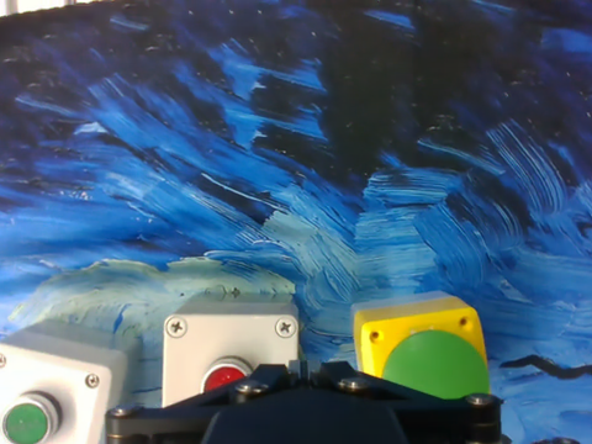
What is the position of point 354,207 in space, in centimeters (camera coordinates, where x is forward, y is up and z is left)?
(38.8, 1.0, -4.1)

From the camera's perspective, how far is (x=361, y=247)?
0.388m

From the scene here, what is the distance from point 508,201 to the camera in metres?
0.389

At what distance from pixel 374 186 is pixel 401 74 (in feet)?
0.265

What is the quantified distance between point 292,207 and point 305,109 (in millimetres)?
69

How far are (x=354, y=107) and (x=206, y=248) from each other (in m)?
0.142

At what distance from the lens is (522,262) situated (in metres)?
0.390

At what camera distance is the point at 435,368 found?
1.001 feet

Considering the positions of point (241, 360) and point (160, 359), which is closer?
point (241, 360)

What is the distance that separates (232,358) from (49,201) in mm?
178

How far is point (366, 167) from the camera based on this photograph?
0.388 metres

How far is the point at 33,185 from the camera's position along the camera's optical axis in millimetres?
384

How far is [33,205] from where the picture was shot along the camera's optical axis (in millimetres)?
384

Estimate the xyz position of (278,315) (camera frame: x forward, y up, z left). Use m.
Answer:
(0.309, -0.051, 0.010)

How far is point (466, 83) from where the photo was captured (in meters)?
0.388

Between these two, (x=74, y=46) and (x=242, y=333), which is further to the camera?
(x=74, y=46)

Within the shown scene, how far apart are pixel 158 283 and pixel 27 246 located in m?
0.091

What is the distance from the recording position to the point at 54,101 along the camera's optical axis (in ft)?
1.259

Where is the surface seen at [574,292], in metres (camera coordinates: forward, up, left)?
(0.391, -0.050, -0.197)

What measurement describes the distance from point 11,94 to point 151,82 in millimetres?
93

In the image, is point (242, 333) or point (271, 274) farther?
point (271, 274)
